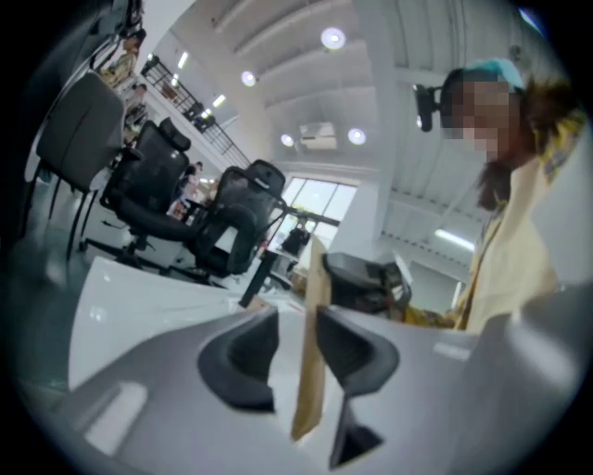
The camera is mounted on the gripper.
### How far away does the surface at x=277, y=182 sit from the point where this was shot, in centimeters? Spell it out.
ninety-four centimetres

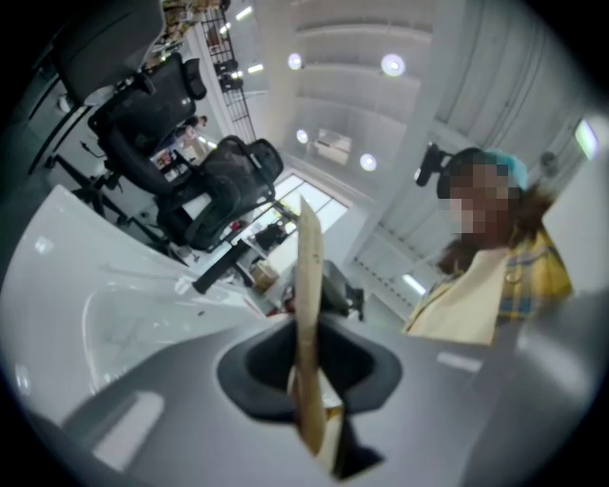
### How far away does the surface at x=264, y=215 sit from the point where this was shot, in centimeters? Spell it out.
five hundred thirteen centimetres

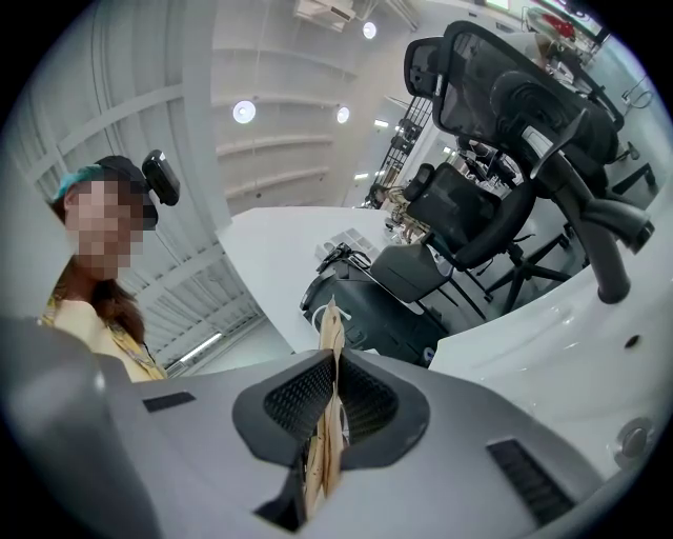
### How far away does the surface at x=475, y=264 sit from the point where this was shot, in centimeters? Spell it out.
fifty-seven centimetres

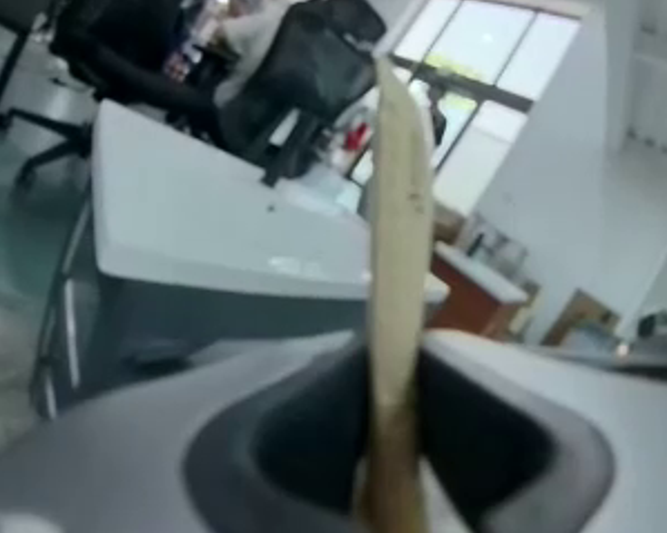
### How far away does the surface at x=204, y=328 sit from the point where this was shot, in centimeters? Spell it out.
thirty-eight centimetres

